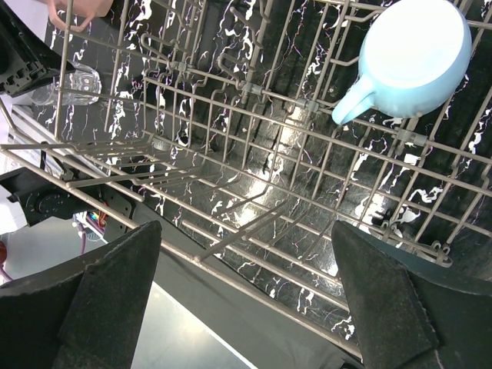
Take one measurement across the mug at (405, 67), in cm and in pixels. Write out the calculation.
Physical span ~ 7.3 cm
Opposite edges: (361, 49), (455, 89)
Span in the image = sqrt((455 - 361)**2 + (89 - 49)**2) = 102 px
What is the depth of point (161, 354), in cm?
56.0
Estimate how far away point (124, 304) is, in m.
0.106
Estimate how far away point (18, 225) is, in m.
0.436
